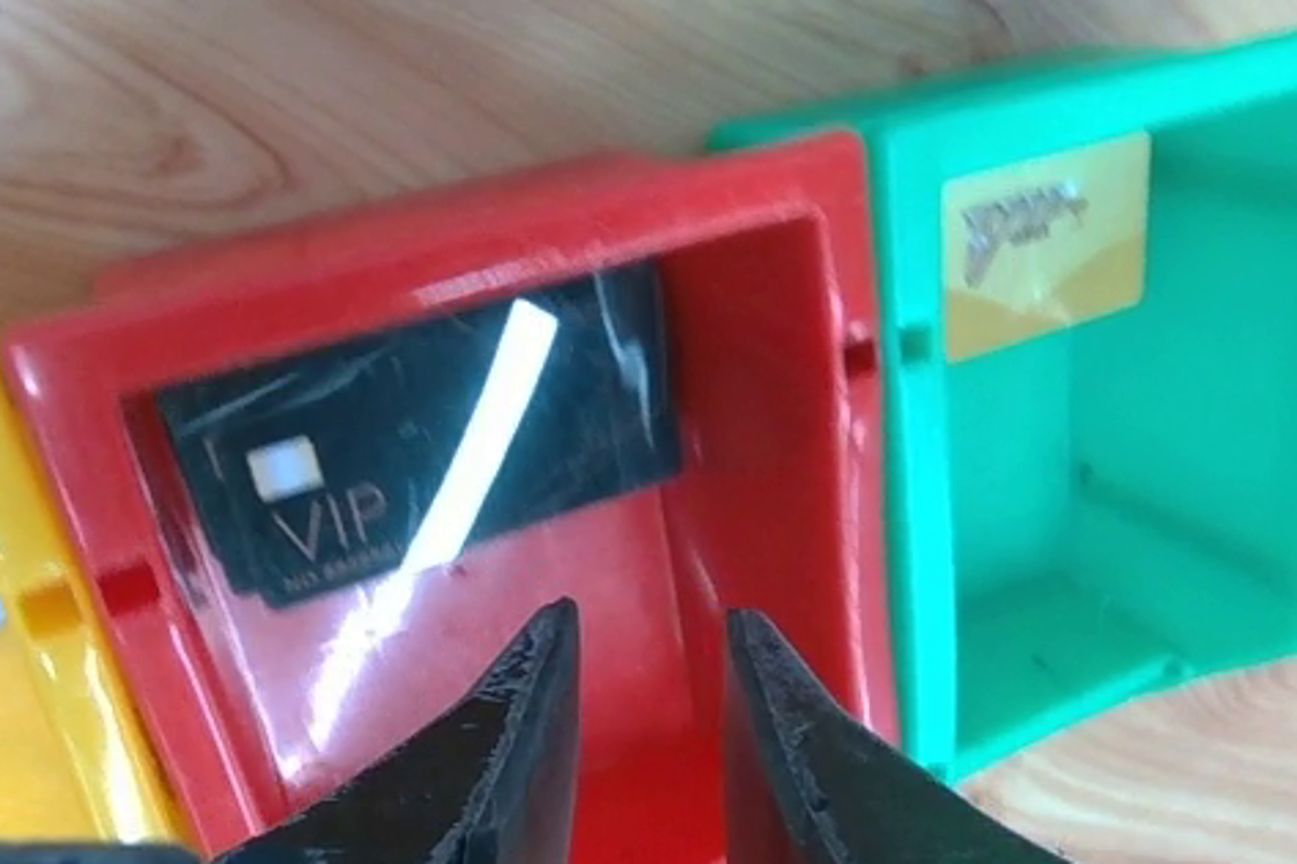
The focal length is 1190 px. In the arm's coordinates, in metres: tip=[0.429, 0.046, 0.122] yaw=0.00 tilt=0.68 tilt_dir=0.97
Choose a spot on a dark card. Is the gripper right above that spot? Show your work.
Dark card: at (418, 437)
Where the gripper would land: (465, 443)
Error right in the picture ≈ -0.009 m
Error up in the picture ≈ 0.002 m
Picture right, in the arm's axes = (cos(yaw), sin(yaw)) = (cos(0.00), sin(0.00)) = (1.000, 0.000)
Picture up, in the arm's axes = (-sin(yaw), cos(yaw)) = (0.000, 1.000)
Move = error right × picture right + error up × picture up = -0.009 × (1.000, 0.000) + 0.002 × (0.000, 1.000) = (-0.009, 0.002) m
Goal = tip + move = (0.429, 0.046) + (-0.009, 0.002) = (0.420, 0.048) m
Distance to move = √((-0.009)² + 0.002²) = 0.009 m
Lined up (within 0.02 m)? 0.009 < 0.02, so yes
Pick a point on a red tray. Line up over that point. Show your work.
Red tray: at (755, 533)
Where the gripper would land: (465, 443)
Error right in the picture ≈ 0.051 m
Error up in the picture ≈ -0.019 m
Picture right, in the arm's axes = (cos(yaw), sin(yaw)) = (cos(0.00), sin(0.00)) = (1.000, 0.000)
Picture up, in the arm's axes = (-sin(yaw), cos(yaw)) = (0.000, 1.000)
Move = error right × picture right + error up × picture up = 0.051 × (1.000, 0.000) + (-0.019) × (0.000, 1.000) = (0.051, -0.019) m
Goal = tip + move = (0.429, 0.046) + (0.051, -0.019) = (0.480, 0.027) m
Distance to move = √(0.051² + (-0.019)²) = 0.054 m
Lined up to begin with (within 0.02 m)? 0.054 ≥ 0.02, so no
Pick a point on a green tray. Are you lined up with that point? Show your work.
Green tray: at (1120, 456)
Where the gripper would land: (465, 443)
Error right in the picture ≈ 0.175 m
Error up in the picture ≈ -0.027 m
Picture right, in the arm's axes = (cos(yaw), sin(yaw)) = (cos(0.00), sin(0.00)) = (1.000, 0.000)
Picture up, in the arm's axes = (-sin(yaw), cos(yaw)) = (0.000, 1.000)
Move = error right × picture right + error up × picture up = 0.175 × (1.000, 0.000) + (-0.027) × (0.000, 1.000) = (0.175, -0.027) m
Goal = tip + move = (0.429, 0.046) + (0.175, -0.027) = (0.604, 0.019) m
Distance to move = √(0.175² + (-0.027)²) = 0.177 m
Lined up (within 0.02 m)? 0.177 ≥ 0.02, so no
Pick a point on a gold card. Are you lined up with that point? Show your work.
Gold card: at (1046, 218)
Where the gripper would land: (465, 443)
Error right in the picture ≈ 0.127 m
Error up in the picture ≈ 0.037 m
Picture right, in the arm's axes = (cos(yaw), sin(yaw)) = (cos(0.00), sin(0.00)) = (1.000, 0.000)
Picture up, in the arm's axes = (-sin(yaw), cos(yaw)) = (0.000, 1.000)
Move = error right × picture right + error up × picture up = 0.127 × (1.000, 0.000) + 0.037 × (0.000, 1.000) = (0.127, 0.037) m
Goal = tip + move = (0.429, 0.046) + (0.127, 0.037) = (0.556, 0.083) m
Distance to move = √(0.127² + 0.037²) = 0.132 m
Lined up (within 0.02 m)? 0.132 ≥ 0.02, so no
